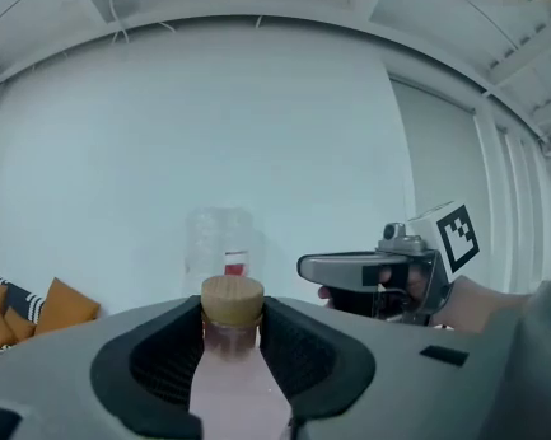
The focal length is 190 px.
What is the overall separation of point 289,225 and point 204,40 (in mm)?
1402

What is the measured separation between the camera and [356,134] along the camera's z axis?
1.085 meters

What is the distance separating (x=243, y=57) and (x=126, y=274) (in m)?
1.512

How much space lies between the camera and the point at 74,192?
763mm

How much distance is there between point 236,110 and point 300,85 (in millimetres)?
446

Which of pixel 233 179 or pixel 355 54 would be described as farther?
pixel 355 54

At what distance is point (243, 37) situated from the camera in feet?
3.302

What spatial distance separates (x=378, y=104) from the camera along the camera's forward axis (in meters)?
1.138

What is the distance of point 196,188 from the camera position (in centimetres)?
90.8

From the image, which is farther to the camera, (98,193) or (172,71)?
(172,71)

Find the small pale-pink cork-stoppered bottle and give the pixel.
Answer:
[237,403]

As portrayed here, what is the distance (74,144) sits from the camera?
765mm

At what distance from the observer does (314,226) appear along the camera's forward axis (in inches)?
39.60

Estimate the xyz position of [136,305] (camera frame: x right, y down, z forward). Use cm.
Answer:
(-71.6, 48.7, 81.8)

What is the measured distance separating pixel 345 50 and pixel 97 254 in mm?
2177

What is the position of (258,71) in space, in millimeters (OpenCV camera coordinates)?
(-63, -923, 1005)

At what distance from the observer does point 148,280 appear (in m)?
0.839
